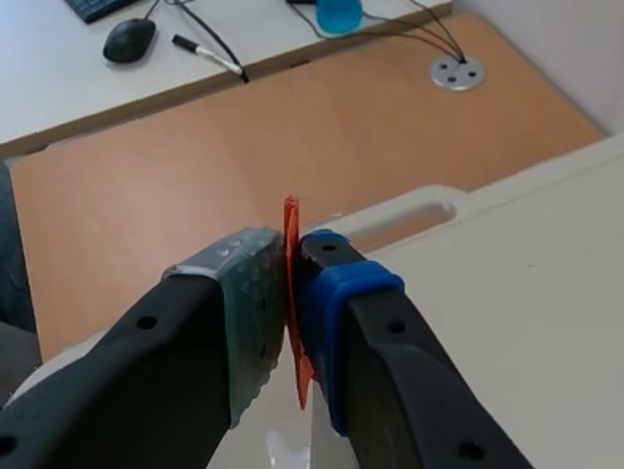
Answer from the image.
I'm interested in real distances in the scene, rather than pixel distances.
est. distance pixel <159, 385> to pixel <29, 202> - 0.757 meters.
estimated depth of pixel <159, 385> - 0.084 meters.
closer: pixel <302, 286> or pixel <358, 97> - Pixel <302, 286>.
